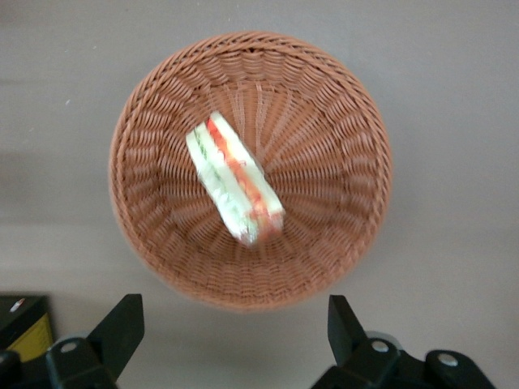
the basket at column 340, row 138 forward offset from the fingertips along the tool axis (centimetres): 20.7
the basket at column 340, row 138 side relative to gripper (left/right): right
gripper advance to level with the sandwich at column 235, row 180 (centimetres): 12.0
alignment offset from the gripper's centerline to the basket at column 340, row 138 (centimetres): right by 10.3, up by 8.7
